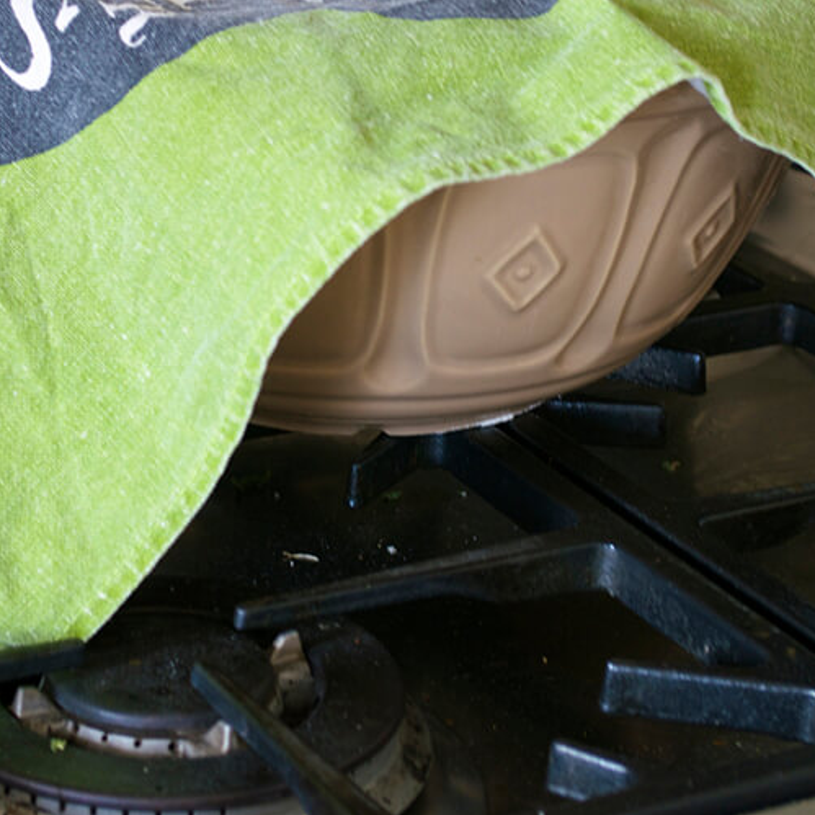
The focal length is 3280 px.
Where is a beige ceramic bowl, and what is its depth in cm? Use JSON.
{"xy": [523, 281], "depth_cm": 94.6}
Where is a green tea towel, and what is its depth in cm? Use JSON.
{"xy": [255, 113], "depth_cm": 89.7}
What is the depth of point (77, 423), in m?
0.914
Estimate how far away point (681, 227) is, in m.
0.969
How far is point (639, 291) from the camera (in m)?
0.980
